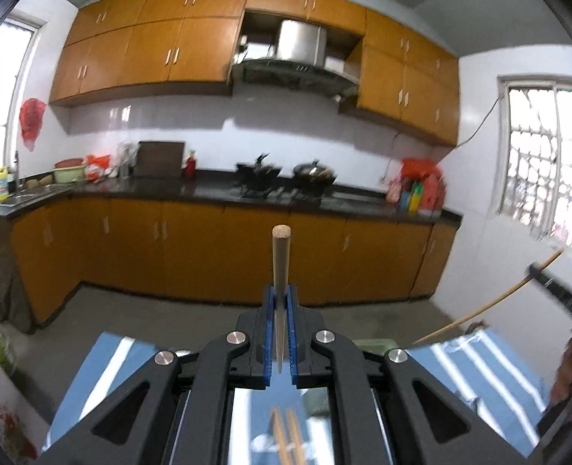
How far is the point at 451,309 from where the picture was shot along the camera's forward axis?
5.457 feet

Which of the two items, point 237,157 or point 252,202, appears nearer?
point 252,202

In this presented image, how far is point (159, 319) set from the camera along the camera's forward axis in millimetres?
1253

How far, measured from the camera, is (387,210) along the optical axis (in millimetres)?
1705

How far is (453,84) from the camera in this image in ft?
4.775

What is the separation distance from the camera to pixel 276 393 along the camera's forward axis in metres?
0.367

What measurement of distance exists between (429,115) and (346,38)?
0.932m

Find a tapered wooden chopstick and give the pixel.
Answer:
[281,267]

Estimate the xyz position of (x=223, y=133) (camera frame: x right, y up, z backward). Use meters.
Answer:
(-0.485, 0.776, -1.680)

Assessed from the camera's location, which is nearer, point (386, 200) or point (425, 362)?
point (425, 362)

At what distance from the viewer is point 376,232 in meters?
1.544

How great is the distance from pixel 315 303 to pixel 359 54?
195.5 centimetres

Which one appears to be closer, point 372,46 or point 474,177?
point 372,46

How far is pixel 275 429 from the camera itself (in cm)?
28.7

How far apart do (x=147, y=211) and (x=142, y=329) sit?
716 mm

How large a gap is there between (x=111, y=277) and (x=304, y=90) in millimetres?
2053

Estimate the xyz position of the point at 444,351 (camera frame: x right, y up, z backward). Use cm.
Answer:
(45.9, -34.0, -49.3)

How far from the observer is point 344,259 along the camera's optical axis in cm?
156.5
